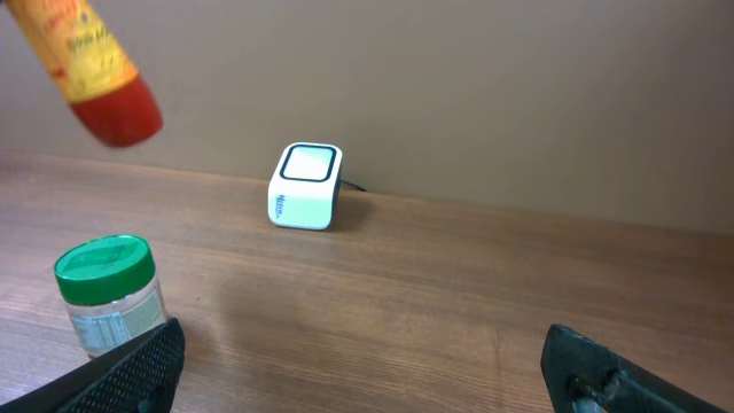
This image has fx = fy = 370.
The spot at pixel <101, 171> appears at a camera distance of 26.5 inches.
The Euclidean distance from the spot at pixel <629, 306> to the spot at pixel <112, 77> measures 20.9 inches.
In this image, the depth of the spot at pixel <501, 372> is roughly 12.4 inches.
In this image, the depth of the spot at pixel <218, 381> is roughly 11.5 inches.
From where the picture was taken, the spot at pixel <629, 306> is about 15.8 inches away.
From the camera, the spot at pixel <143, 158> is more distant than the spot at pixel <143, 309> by 16.7 inches.
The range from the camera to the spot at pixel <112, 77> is 10.5 inches.
